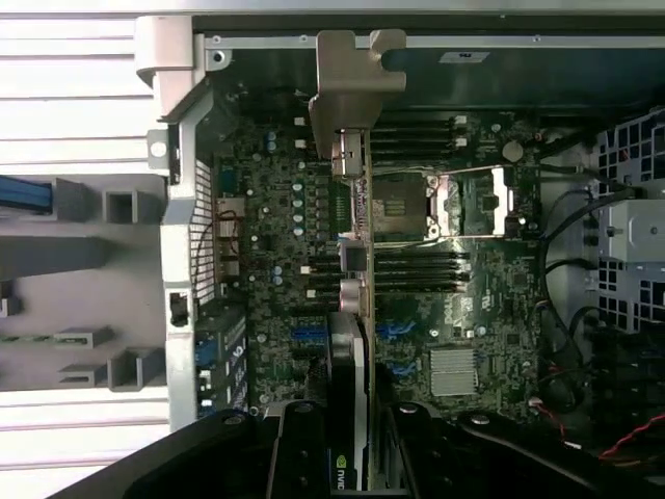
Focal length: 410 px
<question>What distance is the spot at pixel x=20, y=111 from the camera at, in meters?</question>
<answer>Looks like 0.395 m.</answer>
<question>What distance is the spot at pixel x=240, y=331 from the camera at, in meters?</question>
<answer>Looks like 0.353 m.</answer>
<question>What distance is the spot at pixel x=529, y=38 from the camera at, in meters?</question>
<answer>Looks like 0.239 m.</answer>
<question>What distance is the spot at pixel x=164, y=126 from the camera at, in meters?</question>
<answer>Looks like 0.251 m.</answer>
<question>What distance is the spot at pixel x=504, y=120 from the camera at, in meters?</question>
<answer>Looks like 0.390 m.</answer>
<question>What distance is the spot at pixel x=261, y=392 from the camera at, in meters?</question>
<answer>Looks like 0.392 m.</answer>
